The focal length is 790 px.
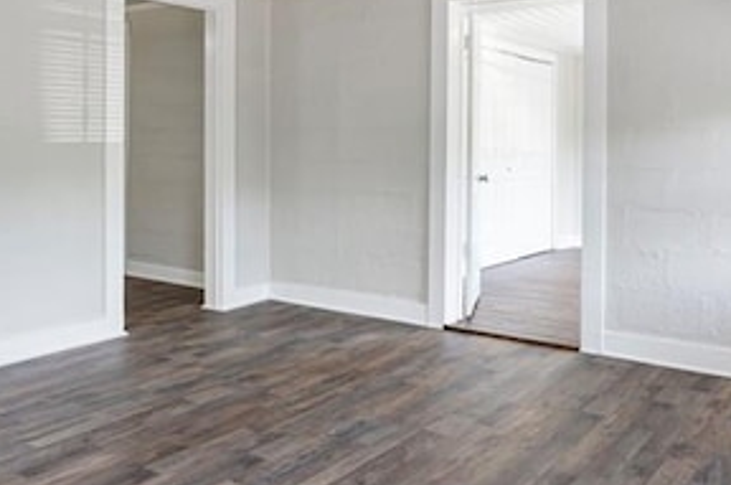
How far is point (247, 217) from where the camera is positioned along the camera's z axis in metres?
5.75

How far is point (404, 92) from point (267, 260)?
1679mm

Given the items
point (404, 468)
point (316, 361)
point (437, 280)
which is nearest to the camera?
point (404, 468)

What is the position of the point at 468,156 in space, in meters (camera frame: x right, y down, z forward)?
(0.68, -0.59, 5.25)

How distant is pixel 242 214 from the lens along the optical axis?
5.71 metres

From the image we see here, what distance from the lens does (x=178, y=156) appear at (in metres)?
6.54

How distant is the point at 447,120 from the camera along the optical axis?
5082 mm

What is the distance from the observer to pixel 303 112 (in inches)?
224

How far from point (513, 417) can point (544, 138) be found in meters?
5.59

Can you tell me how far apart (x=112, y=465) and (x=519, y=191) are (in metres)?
5.86

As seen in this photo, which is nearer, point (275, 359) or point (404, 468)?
point (404, 468)

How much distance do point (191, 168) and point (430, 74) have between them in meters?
2.36

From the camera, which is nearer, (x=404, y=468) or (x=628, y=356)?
(x=404, y=468)

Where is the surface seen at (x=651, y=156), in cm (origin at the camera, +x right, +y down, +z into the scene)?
(156, -49, 440)

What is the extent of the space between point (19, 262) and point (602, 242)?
3.27 metres

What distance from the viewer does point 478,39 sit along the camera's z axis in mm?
5294

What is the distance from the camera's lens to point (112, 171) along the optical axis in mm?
4700

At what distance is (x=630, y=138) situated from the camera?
4441 millimetres

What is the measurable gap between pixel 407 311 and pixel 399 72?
161cm

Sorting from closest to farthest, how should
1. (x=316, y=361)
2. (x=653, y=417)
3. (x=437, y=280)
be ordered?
(x=653, y=417) < (x=316, y=361) < (x=437, y=280)

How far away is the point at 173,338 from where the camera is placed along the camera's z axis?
15.9 ft

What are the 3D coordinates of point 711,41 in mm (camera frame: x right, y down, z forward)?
(1816, -1067, 4156)

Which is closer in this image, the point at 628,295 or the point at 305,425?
the point at 305,425
